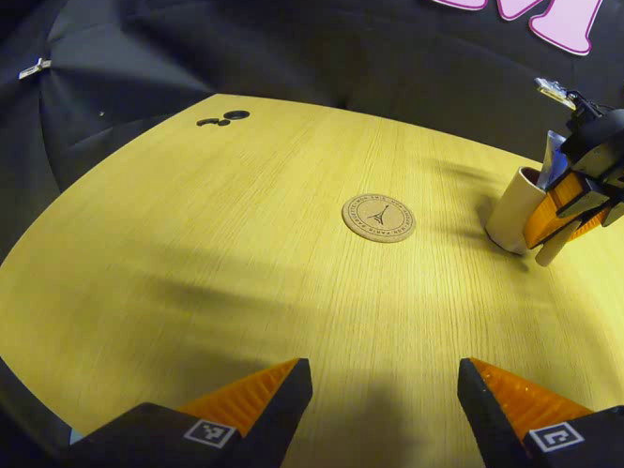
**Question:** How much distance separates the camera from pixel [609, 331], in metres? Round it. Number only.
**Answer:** 0.20

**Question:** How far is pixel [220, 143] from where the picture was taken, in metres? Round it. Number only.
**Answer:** 0.48

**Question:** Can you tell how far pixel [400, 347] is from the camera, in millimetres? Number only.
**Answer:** 231

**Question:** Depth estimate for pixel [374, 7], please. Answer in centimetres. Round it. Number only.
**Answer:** 40

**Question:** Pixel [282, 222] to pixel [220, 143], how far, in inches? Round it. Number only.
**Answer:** 10

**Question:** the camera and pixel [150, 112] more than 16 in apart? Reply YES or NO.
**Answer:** YES.

